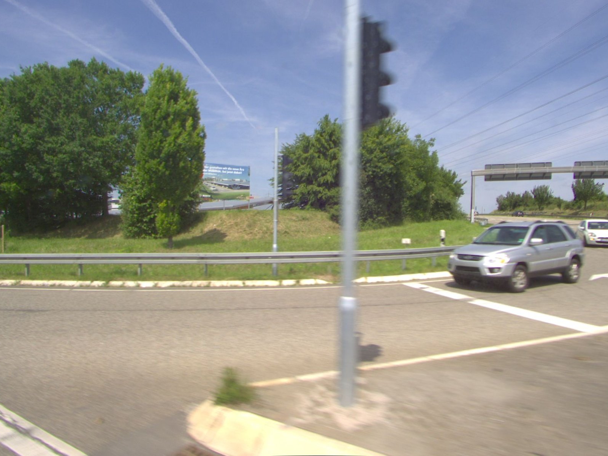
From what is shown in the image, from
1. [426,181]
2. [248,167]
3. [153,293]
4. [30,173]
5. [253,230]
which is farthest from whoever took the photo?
[426,181]

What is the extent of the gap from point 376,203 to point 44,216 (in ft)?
87.6

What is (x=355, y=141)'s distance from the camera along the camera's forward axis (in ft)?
9.39

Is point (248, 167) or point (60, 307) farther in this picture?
point (248, 167)

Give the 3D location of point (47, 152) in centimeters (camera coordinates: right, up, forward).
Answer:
(-1633, 464, 2448)

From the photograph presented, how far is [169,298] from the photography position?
29.2 feet

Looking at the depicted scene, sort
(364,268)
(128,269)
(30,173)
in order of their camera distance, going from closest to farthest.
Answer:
1. (128,269)
2. (364,268)
3. (30,173)

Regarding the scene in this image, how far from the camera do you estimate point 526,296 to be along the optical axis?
333 inches

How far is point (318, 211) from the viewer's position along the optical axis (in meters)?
29.1

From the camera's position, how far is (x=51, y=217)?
1203 inches

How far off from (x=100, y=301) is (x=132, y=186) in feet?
50.2

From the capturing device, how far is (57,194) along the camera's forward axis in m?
27.1

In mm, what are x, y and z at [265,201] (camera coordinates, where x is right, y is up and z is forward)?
(-5088, 3387, 49688)

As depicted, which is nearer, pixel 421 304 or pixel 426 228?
pixel 421 304

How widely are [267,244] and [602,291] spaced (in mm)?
12841

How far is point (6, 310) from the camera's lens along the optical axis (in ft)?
25.7

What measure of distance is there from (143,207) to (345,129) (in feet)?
72.2

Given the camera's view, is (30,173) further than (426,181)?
No

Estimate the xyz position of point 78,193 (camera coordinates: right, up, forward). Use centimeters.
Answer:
(-1703, 246, 2886)

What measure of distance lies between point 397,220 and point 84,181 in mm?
24486

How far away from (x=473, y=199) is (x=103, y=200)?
40002mm

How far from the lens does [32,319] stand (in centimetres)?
694

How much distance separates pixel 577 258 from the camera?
1044 centimetres
